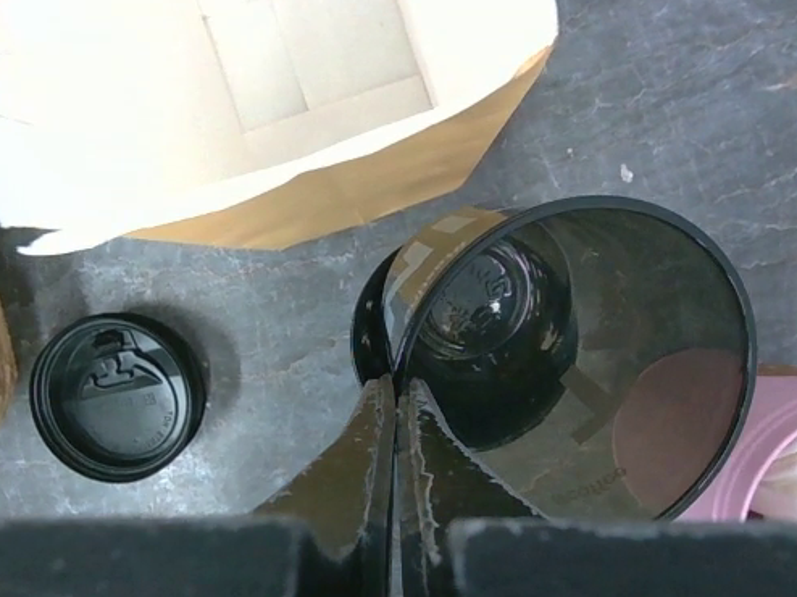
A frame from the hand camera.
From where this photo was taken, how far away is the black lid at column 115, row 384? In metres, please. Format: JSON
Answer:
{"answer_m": 0.386}
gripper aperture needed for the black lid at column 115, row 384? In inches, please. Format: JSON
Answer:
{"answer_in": 3.6}
